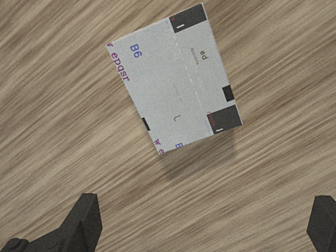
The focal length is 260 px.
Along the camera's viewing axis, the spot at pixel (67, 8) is 18.3cm out.
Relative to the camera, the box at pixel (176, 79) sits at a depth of 16.1cm.
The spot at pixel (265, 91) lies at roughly 20.5cm from the camera.
